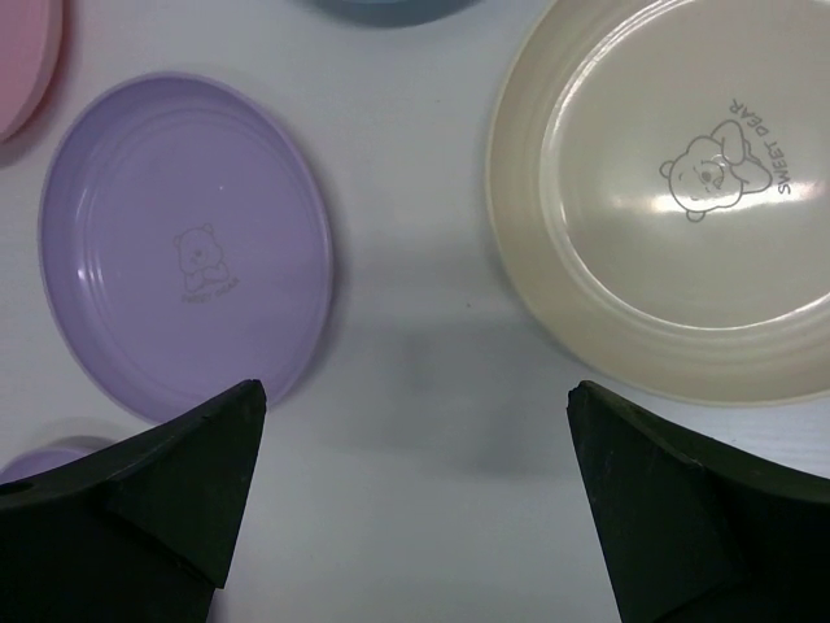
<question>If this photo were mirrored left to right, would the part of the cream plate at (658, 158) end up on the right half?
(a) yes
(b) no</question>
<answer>b</answer>
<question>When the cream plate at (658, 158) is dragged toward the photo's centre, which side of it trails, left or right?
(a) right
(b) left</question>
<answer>a</answer>
